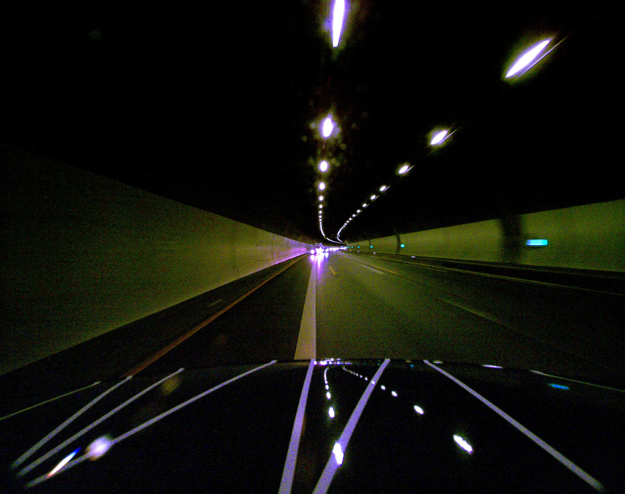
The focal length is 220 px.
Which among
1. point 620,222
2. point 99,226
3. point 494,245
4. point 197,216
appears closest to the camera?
point 99,226

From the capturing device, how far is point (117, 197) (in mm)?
4536

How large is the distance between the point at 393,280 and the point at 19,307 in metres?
11.1

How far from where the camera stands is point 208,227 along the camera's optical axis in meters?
8.53

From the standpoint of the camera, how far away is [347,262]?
948 inches

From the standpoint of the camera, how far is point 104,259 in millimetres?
4434

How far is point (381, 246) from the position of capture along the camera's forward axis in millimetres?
43927

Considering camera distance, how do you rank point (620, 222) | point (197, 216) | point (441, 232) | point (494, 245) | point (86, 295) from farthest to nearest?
point (441, 232) → point (494, 245) → point (620, 222) → point (197, 216) → point (86, 295)

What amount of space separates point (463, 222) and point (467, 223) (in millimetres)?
425

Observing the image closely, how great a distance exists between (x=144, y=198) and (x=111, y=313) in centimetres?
261

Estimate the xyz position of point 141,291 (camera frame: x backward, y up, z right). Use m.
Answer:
(-5.26, -1.01, -4.12)

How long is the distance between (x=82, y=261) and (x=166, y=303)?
2309 millimetres

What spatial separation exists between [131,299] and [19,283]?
1.90 m

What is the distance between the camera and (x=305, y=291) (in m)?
8.43

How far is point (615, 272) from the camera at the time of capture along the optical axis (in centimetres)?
906

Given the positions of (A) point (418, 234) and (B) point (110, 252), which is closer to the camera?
(B) point (110, 252)

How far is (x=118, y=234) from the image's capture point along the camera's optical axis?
4698 millimetres

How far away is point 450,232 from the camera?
20.4 meters

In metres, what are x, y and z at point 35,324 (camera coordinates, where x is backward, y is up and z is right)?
(-3.26, -1.11, -4.12)

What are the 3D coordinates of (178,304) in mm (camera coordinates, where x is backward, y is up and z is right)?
(-6392, -1603, -3951)

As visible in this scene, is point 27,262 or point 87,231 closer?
point 27,262

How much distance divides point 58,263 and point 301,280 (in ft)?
28.1
